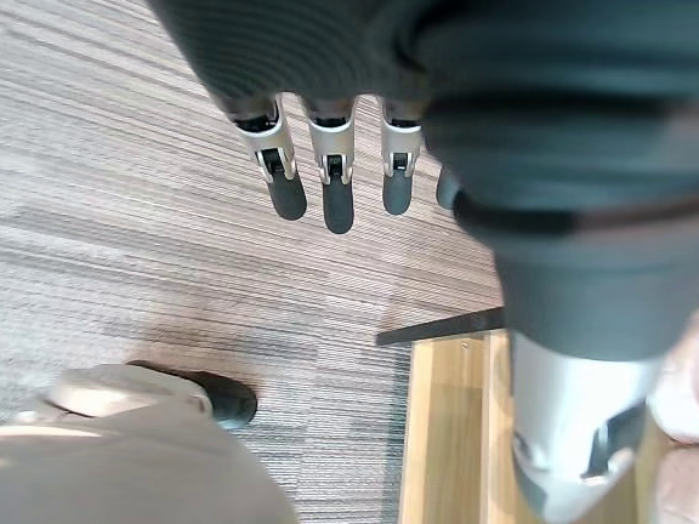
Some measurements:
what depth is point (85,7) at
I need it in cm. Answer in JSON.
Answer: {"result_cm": 58.4}
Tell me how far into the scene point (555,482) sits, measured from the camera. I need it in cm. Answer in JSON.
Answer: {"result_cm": 7.0}
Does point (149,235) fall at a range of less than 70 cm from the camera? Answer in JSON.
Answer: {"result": true}
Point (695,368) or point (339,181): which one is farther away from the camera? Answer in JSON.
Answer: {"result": "point (695,368)"}
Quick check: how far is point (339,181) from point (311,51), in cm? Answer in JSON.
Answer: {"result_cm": 10.3}
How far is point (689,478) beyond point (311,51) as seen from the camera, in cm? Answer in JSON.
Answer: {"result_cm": 12.6}
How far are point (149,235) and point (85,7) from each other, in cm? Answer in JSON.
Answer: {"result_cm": 37.3}
